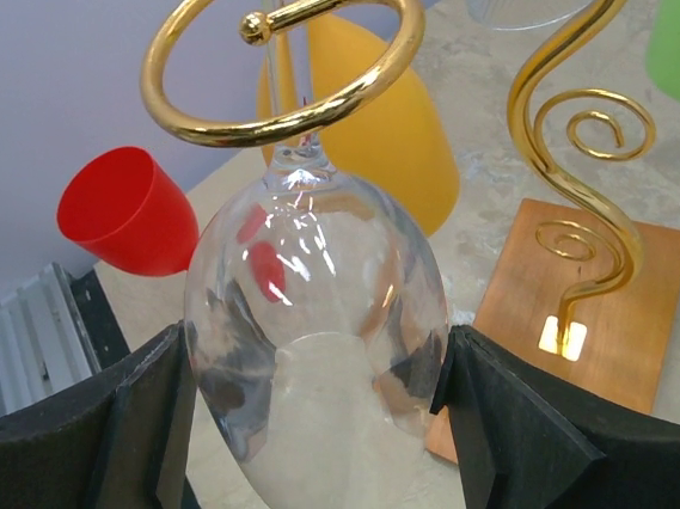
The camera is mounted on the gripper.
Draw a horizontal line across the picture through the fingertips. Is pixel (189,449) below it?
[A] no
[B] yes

B

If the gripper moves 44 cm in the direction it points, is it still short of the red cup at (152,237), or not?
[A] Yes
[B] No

B

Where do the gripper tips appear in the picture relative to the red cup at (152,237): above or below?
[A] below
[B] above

A

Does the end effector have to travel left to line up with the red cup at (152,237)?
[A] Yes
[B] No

A

